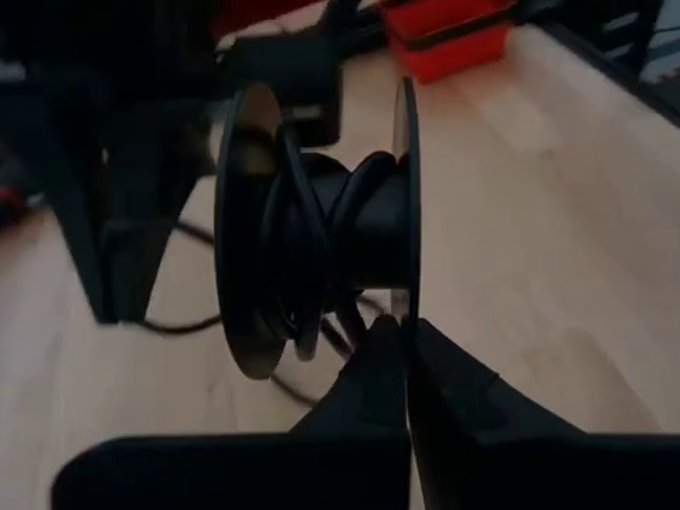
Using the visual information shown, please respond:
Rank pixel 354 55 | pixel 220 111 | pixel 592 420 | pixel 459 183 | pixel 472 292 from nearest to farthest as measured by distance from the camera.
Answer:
pixel 220 111 < pixel 592 420 < pixel 472 292 < pixel 459 183 < pixel 354 55

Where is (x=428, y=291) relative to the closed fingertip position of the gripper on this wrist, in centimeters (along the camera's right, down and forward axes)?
(4.4, 0.4, 19.6)

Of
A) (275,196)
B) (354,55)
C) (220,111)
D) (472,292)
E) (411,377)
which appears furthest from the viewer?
(354,55)

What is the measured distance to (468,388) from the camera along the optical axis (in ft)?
0.23

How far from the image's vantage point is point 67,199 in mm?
172

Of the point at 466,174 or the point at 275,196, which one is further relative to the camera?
the point at 466,174

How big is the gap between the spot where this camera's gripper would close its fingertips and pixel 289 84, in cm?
11.4

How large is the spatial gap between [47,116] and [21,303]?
0.973 ft

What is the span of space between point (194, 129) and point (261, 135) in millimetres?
79

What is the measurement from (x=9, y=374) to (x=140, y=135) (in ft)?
0.92

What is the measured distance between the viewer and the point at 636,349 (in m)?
0.25

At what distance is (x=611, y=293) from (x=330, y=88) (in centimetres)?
21.1

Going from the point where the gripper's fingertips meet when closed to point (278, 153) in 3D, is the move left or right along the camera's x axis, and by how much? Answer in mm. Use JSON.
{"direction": "left", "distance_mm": 31}

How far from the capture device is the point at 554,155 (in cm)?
35.6

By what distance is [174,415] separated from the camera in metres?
0.29

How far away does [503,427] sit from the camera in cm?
5.8

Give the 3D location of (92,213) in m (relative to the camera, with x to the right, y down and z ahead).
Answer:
(-0.090, -0.015, 0.172)

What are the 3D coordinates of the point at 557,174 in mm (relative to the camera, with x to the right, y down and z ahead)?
(167, -61, 342)

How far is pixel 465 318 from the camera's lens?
11.24 inches

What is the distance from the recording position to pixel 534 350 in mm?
261

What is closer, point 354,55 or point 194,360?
point 194,360

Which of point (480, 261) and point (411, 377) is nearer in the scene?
point (411, 377)

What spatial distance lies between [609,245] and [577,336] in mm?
74

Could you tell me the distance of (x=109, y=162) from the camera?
0.576 ft

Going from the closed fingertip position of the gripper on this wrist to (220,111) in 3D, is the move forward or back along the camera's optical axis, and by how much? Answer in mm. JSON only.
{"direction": "forward", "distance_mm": 77}

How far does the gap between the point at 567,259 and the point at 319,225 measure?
241mm

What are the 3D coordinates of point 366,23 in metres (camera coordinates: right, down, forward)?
(0.031, -0.267, 0.527)
